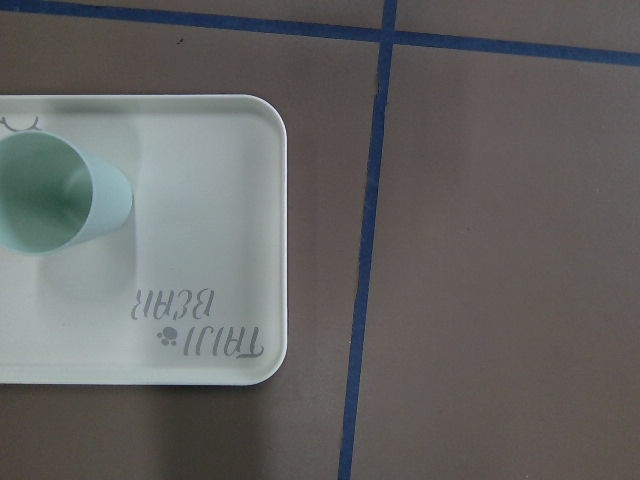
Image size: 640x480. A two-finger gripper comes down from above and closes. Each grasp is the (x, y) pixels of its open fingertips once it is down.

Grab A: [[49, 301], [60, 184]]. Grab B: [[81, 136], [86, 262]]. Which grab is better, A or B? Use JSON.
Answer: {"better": "B", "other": "slips"}

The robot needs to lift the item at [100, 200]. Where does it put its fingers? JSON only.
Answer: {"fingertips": [[94, 259], [104, 140]]}

